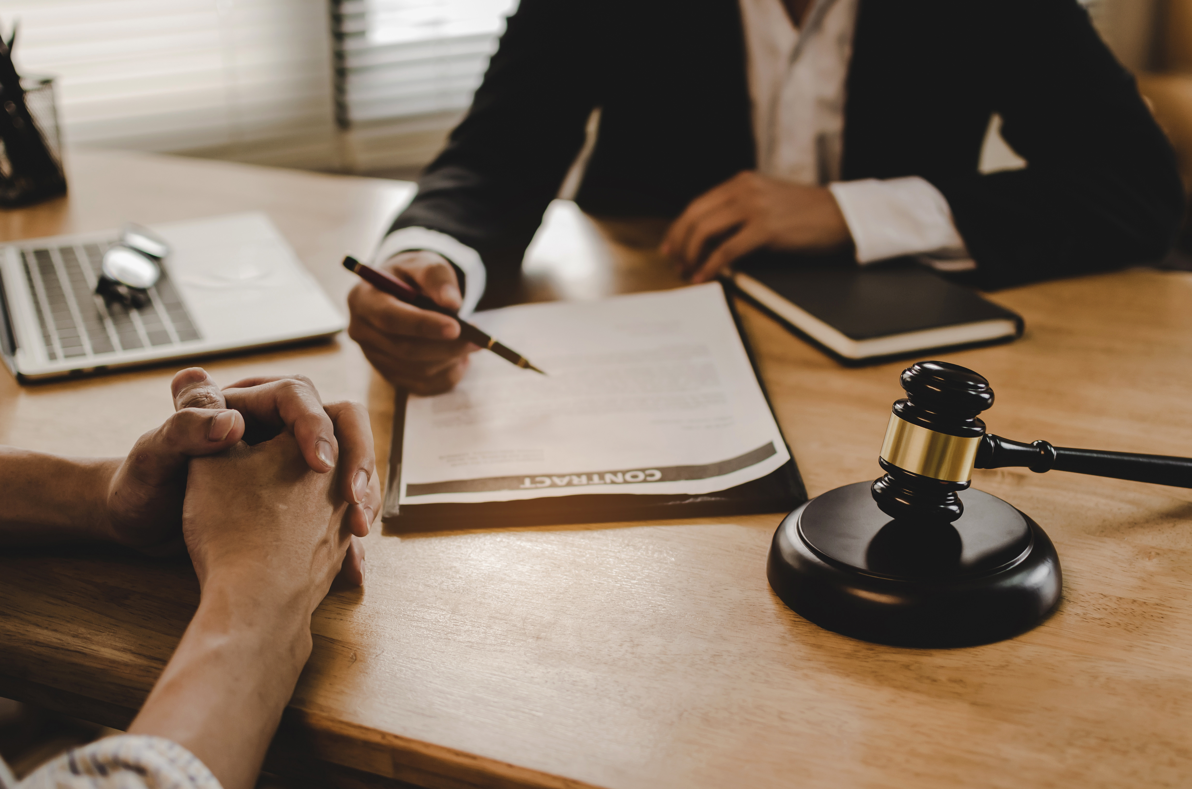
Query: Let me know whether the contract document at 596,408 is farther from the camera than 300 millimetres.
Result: yes
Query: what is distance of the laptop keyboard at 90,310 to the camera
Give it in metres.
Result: 0.766 metres
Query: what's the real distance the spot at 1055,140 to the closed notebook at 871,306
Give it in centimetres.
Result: 28.1 centimetres
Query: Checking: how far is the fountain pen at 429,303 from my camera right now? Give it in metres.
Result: 0.683 metres
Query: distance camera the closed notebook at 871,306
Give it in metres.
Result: 0.741 metres
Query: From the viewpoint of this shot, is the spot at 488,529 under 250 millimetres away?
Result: no
